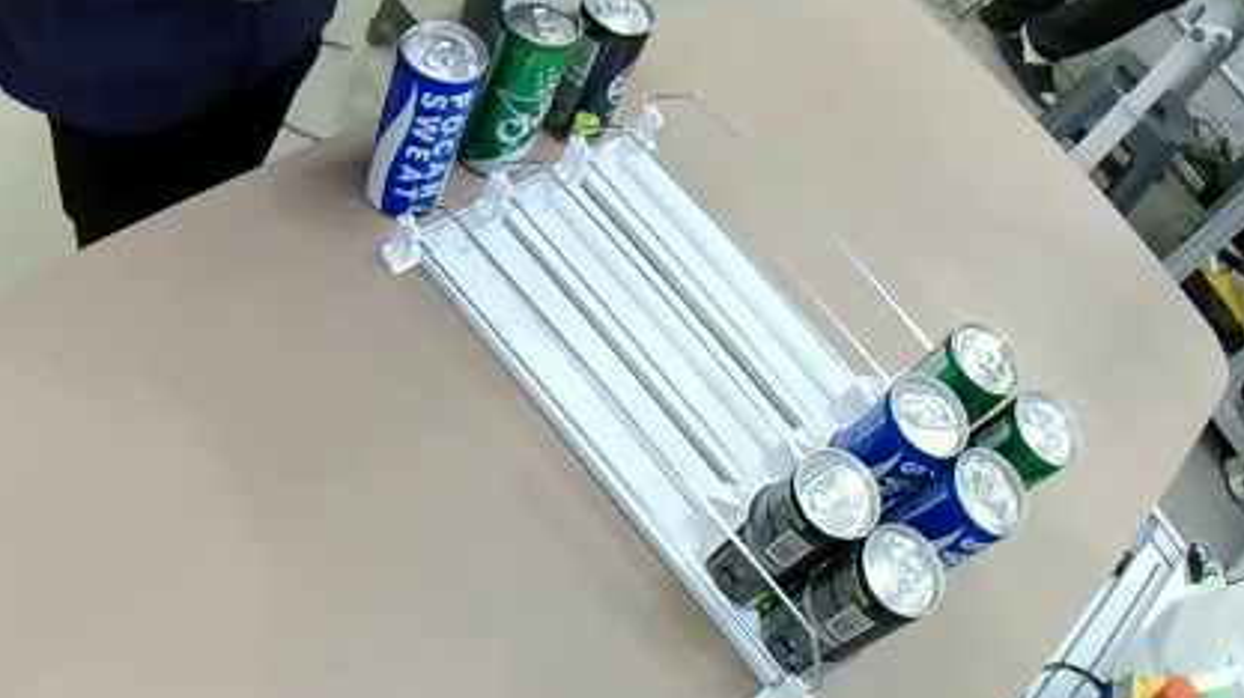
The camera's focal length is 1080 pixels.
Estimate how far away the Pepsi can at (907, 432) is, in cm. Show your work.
Actual size ≈ 5.2 cm
Edge pixels: (878, 400), (942, 471)
Size in pixels = √((942 − 878)² + (471 − 400)²) = 96 px
Depth = focal length × actual size / size in pixels = 1080 × 5.2 / 96 = 58.5 cm
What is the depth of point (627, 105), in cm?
79.6
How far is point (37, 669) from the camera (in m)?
0.521
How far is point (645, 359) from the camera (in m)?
0.693
